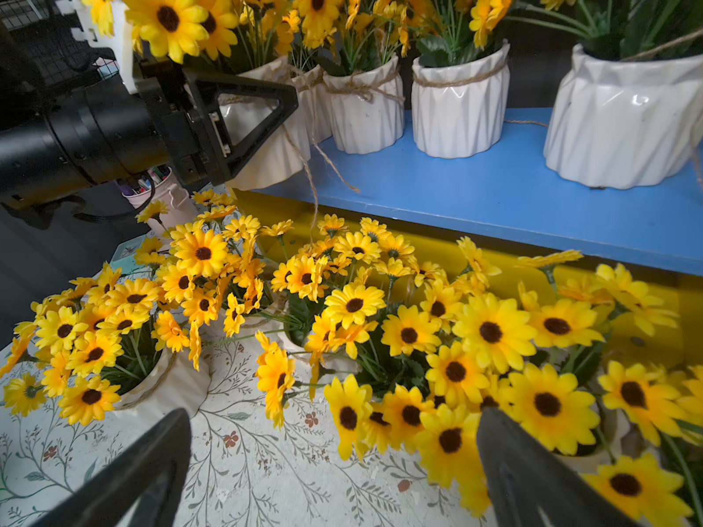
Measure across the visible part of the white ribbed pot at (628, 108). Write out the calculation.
Physical size ≈ 8.2 cm
Edges: (641, 62), (645, 185)
Apparent size = sqrt((645 - 641)^2 + (185 - 62)^2) = 123 px
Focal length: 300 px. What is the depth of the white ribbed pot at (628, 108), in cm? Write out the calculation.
Distance from the camera = focal length * physical size / apparent size = 300 * 8.2 / 123 = 20.0 cm
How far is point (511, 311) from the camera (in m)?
0.160
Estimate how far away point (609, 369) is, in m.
0.153
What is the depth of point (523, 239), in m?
0.226
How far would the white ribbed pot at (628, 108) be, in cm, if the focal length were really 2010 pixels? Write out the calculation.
Distance from the camera = focal length * physical size / apparent size = 2010 * 8.2 / 123 = 134.0 cm
